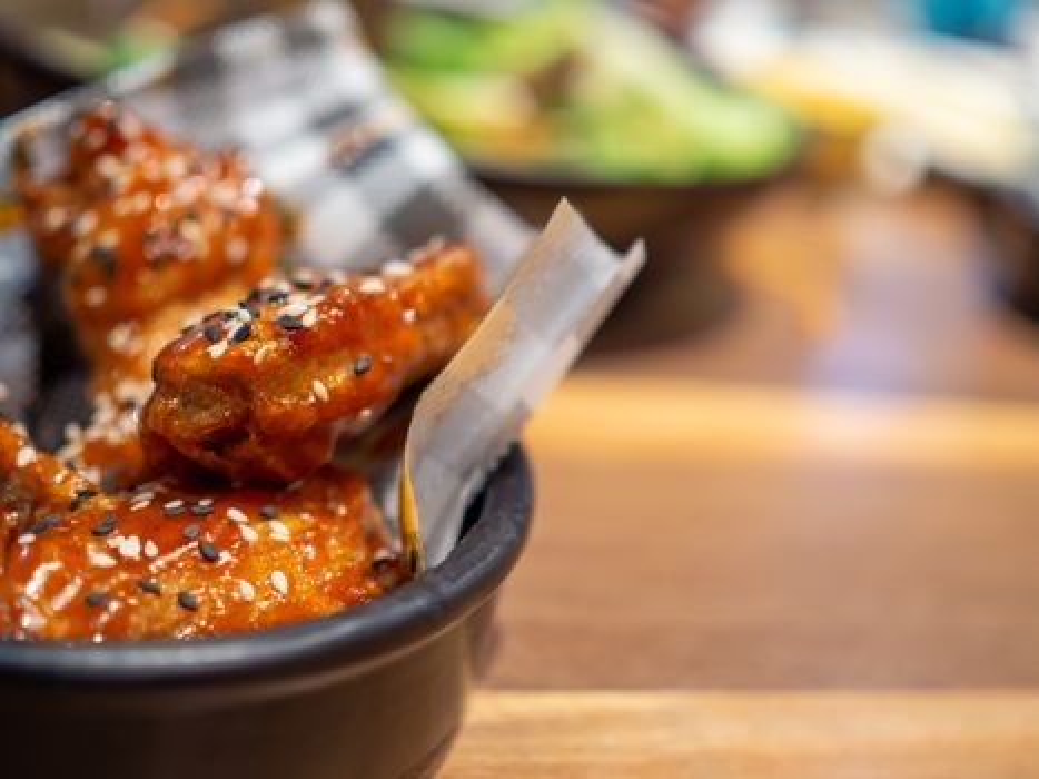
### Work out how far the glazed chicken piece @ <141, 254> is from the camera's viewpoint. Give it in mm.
It's about 408 millimetres away.

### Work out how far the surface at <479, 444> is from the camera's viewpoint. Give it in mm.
It's about 370 millimetres away.

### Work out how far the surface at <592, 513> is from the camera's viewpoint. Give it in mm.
It's about 489 millimetres away.

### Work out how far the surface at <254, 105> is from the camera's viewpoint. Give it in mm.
It's about 480 millimetres away.

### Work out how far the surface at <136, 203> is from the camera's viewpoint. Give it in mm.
It's about 415 millimetres away.

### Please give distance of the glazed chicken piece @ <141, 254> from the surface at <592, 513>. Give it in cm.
I'd say 14.1 centimetres.

